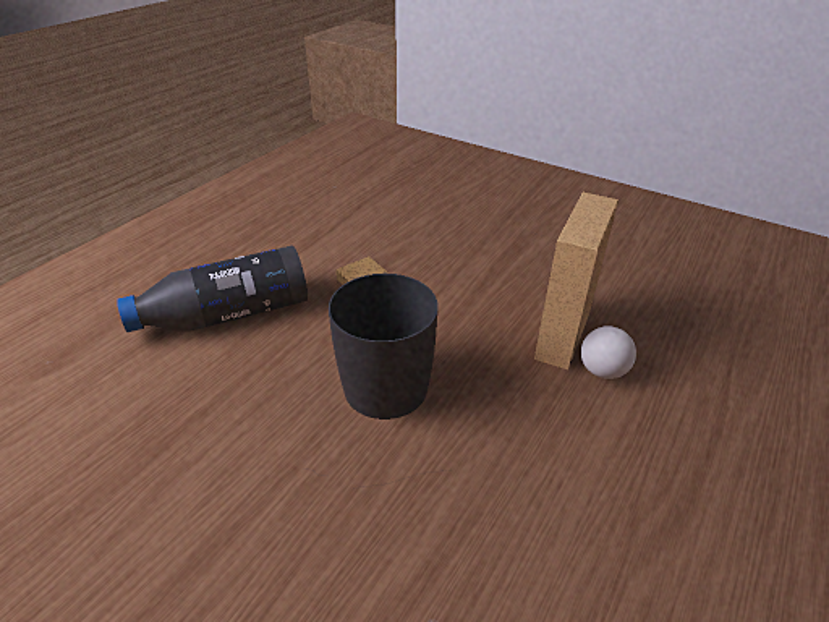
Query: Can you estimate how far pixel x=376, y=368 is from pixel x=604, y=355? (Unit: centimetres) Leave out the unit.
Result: 18.3
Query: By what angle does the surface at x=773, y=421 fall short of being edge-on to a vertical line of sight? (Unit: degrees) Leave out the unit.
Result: 90
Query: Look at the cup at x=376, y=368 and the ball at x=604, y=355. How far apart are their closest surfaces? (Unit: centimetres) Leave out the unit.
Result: 12.4
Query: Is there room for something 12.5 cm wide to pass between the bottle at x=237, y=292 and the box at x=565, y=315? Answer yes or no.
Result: Yes.
